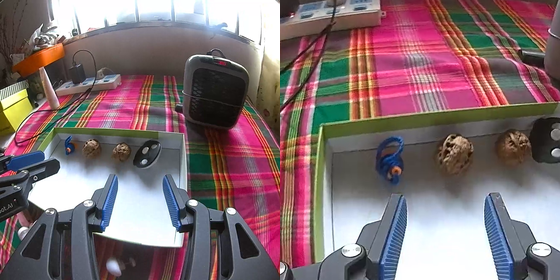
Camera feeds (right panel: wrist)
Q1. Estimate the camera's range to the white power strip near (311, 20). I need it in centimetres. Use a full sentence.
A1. The estimated depth of the white power strip near (311, 20) from the camera is 30.6cm.

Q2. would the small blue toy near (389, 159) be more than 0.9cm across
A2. Yes.

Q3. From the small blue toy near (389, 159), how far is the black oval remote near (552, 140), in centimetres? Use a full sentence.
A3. Measured in 3D, the distance from the small blue toy near (389, 159) to the black oval remote near (552, 140) is 13.5cm.

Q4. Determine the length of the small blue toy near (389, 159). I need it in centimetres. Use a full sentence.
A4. The true length of the small blue toy near (389, 159), not its pixel size, is 3.3cm.

